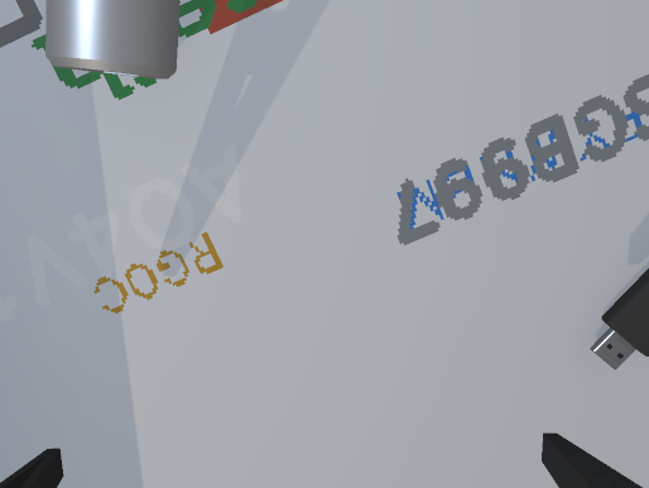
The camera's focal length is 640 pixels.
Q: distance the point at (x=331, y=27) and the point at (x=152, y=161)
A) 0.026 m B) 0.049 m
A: B) 0.049 m
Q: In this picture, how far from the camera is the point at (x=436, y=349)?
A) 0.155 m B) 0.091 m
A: A) 0.155 m
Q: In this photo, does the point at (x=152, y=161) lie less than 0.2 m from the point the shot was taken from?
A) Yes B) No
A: A) Yes
